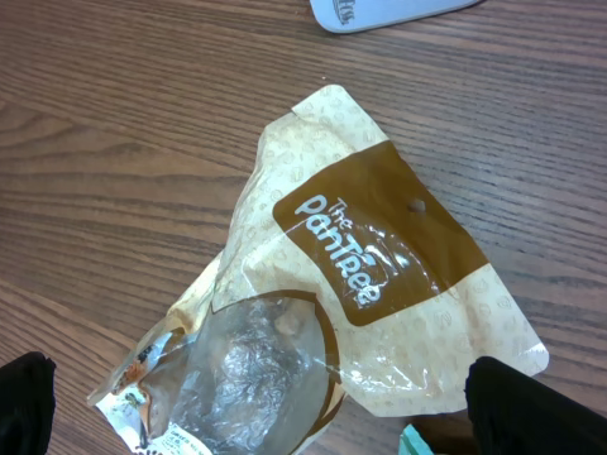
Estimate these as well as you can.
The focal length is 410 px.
Point (278, 76) is how far from the camera? Roughly is fine.
Its depth is about 234 millimeters.
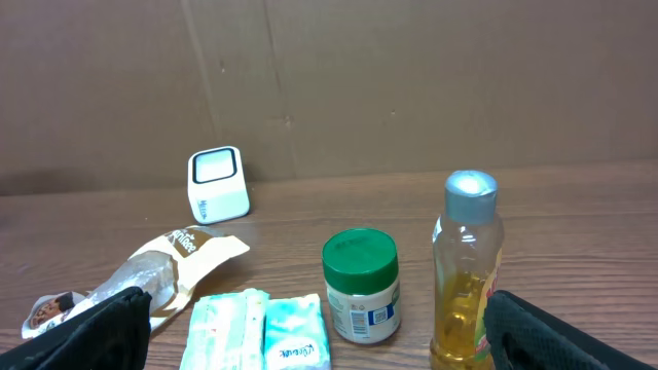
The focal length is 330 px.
Point (263, 44) is how far from the camera? Roughly is fine.
Its depth is about 560 millimeters.
